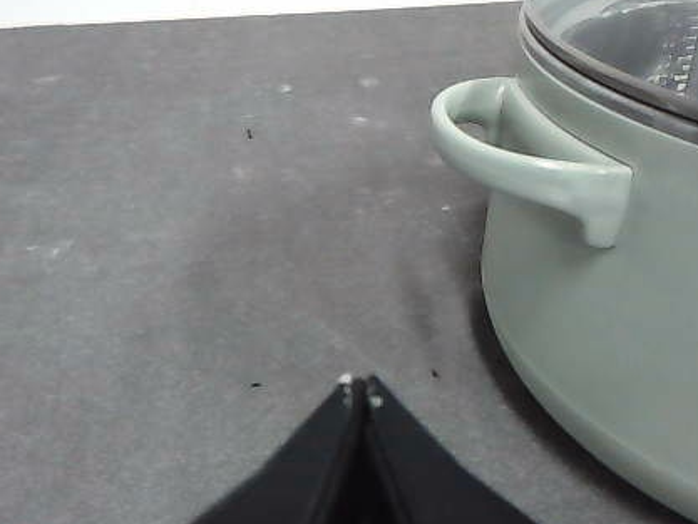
Would you say the surface at x=211, y=169 sits under 90 centimetres away from the camera? (yes/no)
Answer:
yes
Please compute the straight-line distance between the surface at x=77, y=250 and the surface at x=605, y=417. (in centimeters) No need to be exact. Just the number.
Answer:
27
I need to know which of the surface at x=605, y=417 and the surface at x=57, y=69 is farther from the camera.
Answer:
surface at x=57, y=69
distance camera the surface at x=77, y=250
(in centimeters) No need to be exact. Just the number.
Answer:
39
What is the distance between the camera and the surface at x=618, y=419? (in centimeters) No need to be exact. Just the number.
Answer:
23
From this vantage point, how far off is the surface at x=39, y=462? (in centimeters) No need to be exact. Just the number.
Answer:
28
Tell me how far into the scene the surface at x=179, y=439 sits, measured from the camera. (in centimeters) No need to be exact. Just the number.
Answer:
28
Tell me the distance between the surface at x=179, y=439 and the surface at x=211, y=169. (in centimeters) No need to be exact. Just the number.
Answer:
22
